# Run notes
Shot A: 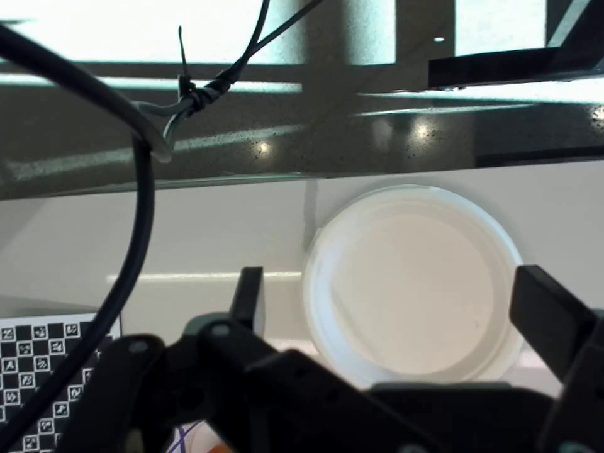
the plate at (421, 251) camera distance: 48 cm
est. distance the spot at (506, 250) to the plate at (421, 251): 8 cm
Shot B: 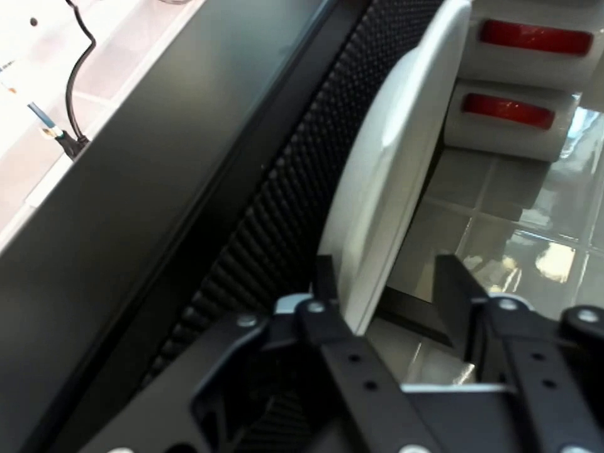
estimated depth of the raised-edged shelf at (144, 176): 14 cm
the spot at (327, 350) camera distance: 10 cm
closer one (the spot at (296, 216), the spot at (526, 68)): the spot at (296, 216)
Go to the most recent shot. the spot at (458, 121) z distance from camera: 47 cm
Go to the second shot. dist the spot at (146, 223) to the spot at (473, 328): 10 cm
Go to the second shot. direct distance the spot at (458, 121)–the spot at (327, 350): 42 cm
